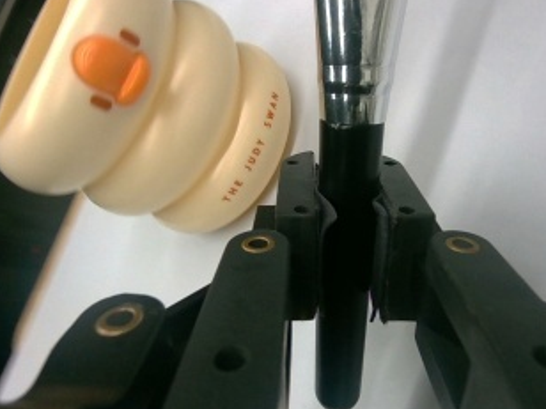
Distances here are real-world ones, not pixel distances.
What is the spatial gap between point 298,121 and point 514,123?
100 millimetres

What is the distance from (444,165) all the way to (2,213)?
139.2cm

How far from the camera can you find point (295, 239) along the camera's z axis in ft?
0.268

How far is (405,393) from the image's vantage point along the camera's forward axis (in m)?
0.111

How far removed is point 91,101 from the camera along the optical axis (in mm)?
127

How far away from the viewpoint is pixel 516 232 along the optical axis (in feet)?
0.333

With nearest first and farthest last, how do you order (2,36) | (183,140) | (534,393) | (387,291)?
(534,393) → (387,291) → (183,140) → (2,36)

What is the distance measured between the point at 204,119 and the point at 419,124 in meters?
0.081

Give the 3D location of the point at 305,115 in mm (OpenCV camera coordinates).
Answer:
(16, -43, 185)

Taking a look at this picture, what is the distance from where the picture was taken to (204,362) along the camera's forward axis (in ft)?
0.171

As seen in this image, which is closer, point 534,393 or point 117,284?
point 534,393

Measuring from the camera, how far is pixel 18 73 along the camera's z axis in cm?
18.9

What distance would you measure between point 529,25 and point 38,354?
41.0 centimetres

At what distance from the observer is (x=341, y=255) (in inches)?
3.59

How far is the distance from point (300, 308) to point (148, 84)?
91 mm

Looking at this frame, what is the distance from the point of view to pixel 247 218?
0.193 metres

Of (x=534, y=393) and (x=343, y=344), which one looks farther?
(x=343, y=344)

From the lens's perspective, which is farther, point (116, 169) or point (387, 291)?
point (116, 169)

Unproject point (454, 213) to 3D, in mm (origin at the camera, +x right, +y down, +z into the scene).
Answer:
(58, 3, 117)

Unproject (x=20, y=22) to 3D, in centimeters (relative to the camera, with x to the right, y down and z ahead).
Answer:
(-60.3, -44.0, 98.3)

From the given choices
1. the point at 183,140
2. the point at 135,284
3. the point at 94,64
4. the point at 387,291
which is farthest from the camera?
the point at 135,284

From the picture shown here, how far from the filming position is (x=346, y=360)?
0.096 m

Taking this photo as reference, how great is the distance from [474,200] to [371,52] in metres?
0.063
